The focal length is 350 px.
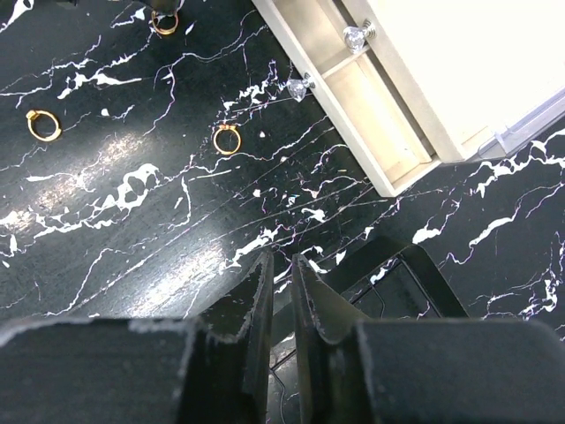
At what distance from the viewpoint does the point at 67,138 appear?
0.887ft

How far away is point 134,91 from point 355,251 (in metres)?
0.226

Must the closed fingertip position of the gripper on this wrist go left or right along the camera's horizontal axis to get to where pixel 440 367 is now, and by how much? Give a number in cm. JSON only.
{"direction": "right", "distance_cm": 1.6}

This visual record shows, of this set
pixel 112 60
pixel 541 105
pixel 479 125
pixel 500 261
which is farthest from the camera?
pixel 500 261

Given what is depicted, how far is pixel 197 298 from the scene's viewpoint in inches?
11.39

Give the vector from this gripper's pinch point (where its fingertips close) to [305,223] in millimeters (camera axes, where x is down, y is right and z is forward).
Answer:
(-13, 18, 149)

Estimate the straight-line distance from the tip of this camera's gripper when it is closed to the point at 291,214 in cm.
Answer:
14.8

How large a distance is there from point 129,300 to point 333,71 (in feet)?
0.807

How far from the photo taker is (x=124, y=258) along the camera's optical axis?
0.280m

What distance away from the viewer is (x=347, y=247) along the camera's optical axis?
30.4 centimetres

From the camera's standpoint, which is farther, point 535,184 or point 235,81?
point 535,184

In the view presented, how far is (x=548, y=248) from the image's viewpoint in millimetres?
329

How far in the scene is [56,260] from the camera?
0.898 ft

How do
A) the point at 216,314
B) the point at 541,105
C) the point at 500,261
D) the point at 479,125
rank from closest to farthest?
the point at 216,314, the point at 541,105, the point at 479,125, the point at 500,261

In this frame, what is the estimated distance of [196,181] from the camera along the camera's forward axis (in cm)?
28.5

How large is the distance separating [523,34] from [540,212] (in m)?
0.163

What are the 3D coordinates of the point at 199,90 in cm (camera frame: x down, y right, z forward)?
(-10.2, -7.1, 28.1)

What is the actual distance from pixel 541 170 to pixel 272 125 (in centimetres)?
25.8

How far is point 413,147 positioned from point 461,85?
0.062 metres

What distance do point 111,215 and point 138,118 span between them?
3.19 inches

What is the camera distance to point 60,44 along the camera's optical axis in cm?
26.6

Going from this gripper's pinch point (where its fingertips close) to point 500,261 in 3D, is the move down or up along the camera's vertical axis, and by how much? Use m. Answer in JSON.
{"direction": "down", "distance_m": 0.024}

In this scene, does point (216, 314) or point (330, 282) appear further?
point (330, 282)

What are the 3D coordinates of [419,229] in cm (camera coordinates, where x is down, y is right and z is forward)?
(1.2, 12.1, 31.1)

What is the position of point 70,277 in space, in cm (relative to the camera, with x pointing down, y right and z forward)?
(5.0, -17.4, 27.6)

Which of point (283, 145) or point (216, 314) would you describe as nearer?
point (216, 314)

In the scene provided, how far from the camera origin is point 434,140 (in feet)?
0.858
